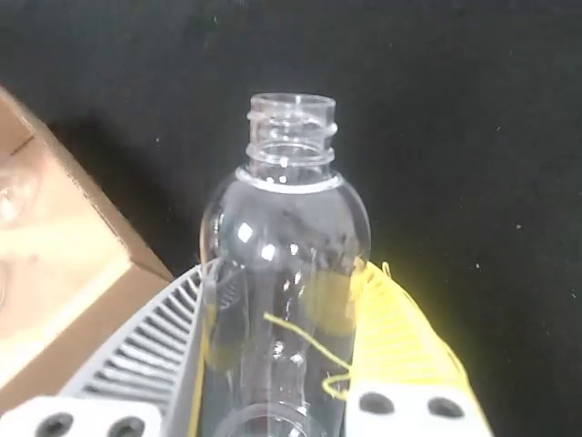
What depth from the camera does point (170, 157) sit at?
0.26m

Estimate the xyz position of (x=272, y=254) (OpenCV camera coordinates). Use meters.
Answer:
(-0.002, 0.009, 0.090)

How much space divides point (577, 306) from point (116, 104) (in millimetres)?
289

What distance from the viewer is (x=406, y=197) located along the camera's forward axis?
0.22 metres

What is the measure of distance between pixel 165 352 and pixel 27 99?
29.3cm

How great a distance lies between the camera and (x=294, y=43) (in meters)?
0.28

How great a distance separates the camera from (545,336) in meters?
0.18

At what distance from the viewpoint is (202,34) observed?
297 mm

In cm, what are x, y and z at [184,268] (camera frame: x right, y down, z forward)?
(-5.2, 3.0, 22.5)

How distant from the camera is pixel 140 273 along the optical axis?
16.9 cm

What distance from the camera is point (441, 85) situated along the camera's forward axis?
0.24 m

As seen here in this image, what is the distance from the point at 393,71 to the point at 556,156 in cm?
10.0

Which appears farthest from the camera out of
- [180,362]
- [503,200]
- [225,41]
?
[225,41]

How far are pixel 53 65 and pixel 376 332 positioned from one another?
32.6cm

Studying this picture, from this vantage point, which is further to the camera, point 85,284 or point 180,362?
point 85,284

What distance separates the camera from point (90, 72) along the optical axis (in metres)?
0.30

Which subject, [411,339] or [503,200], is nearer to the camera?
[411,339]
